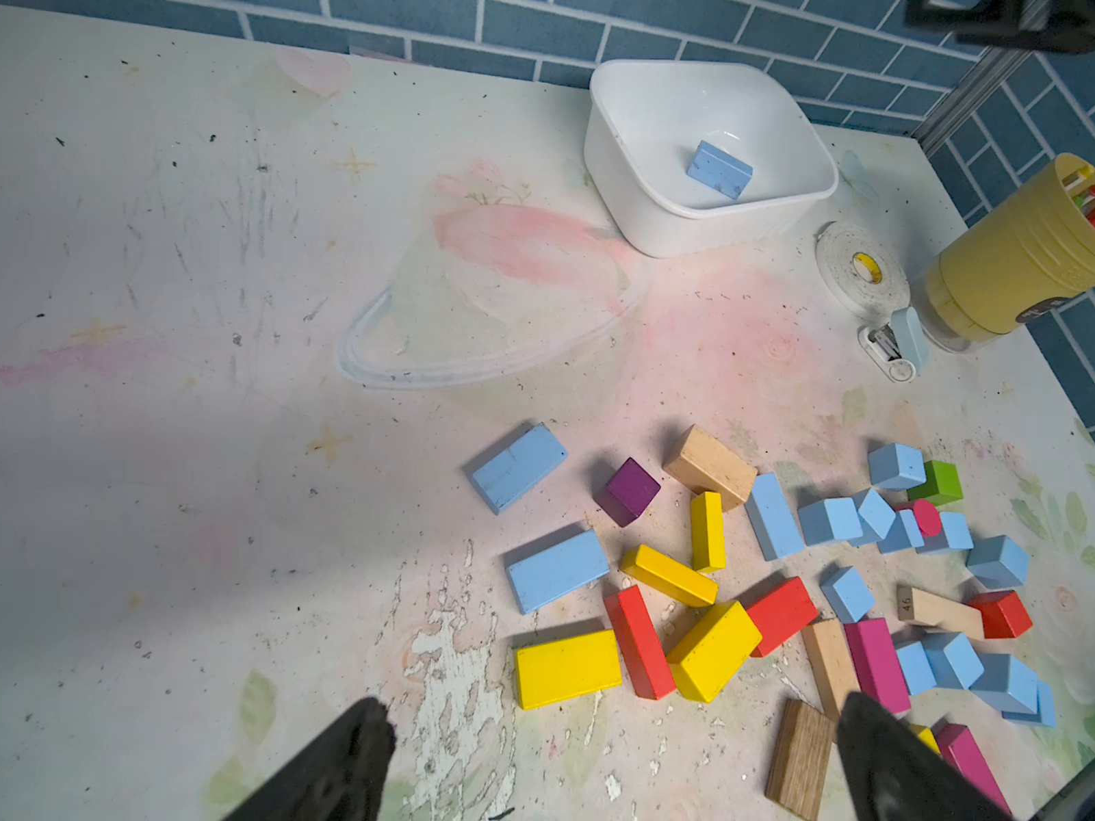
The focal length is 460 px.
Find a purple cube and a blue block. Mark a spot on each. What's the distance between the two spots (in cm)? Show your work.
Purple cube: at (628, 491), depth ≈ 30.6 cm
Blue block: at (519, 468), depth ≈ 30.1 cm
Difference in the image plane ≈ 7.3 cm
Depth difference = 30.6 - 30.1 = 0.5 cm
Straight-line distance = sqrt(difference in the image plane^2 + depth difference^2) = sqrt(7.3^2 + 0.5^2) = 7.3 cm
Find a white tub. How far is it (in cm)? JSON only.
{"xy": [664, 104], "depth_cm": 46.6}
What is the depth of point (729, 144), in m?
0.529
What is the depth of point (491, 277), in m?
0.363
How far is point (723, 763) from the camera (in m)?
0.292
